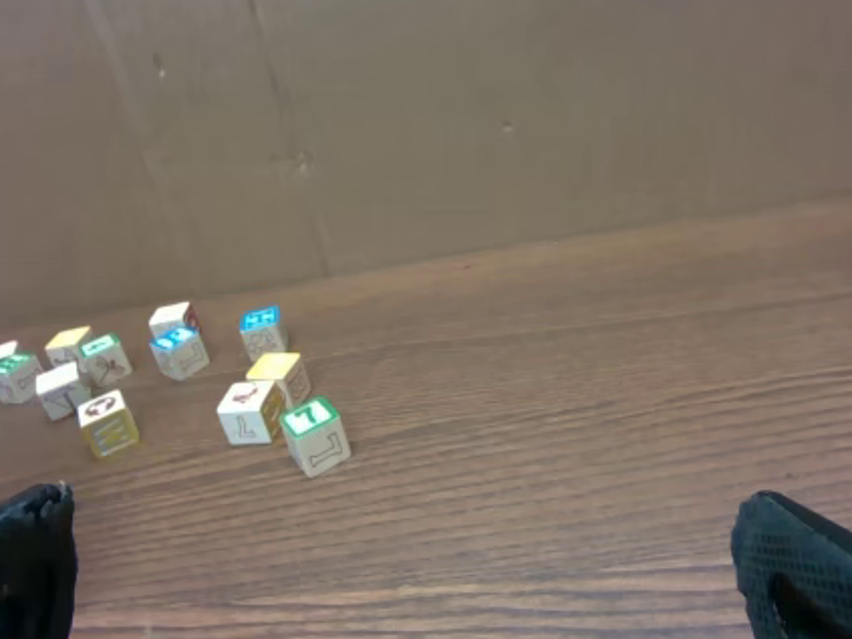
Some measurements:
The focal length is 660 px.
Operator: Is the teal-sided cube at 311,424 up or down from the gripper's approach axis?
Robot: Down.
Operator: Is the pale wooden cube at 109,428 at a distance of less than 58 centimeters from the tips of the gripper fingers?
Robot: Yes.
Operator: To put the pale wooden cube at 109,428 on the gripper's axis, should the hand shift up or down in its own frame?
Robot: Down.
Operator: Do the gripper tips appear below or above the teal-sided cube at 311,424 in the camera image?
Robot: Below.
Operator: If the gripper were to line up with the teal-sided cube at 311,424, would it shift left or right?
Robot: Left.
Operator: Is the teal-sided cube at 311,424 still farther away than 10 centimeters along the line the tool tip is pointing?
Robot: Yes.
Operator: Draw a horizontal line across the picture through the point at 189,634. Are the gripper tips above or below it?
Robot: Above.
